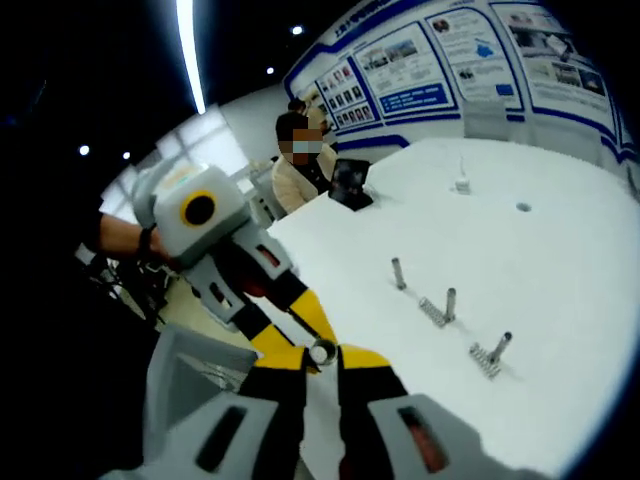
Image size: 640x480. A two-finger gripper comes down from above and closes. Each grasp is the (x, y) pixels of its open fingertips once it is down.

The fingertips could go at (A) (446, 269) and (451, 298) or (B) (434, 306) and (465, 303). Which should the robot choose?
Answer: B

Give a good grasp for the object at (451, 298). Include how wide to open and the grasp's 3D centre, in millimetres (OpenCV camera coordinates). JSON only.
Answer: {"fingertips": [[431, 310], [469, 304]], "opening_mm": 51, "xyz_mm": [158, 75, 219]}

